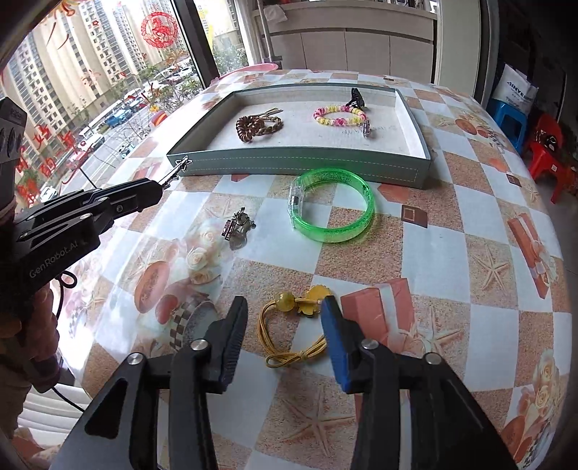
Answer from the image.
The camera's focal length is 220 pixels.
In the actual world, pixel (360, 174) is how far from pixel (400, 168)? About 3.9 centimeters apart.
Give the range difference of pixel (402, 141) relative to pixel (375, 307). by 8.5 centimeters
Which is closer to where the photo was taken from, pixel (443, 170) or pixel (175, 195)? Pixel (443, 170) is the nearer one.
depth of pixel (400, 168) I'd say 17.0 centimeters.
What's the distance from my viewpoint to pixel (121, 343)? It's roughly 14.9 centimeters from the lens.
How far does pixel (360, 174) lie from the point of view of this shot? Roughly 19.1 centimeters.
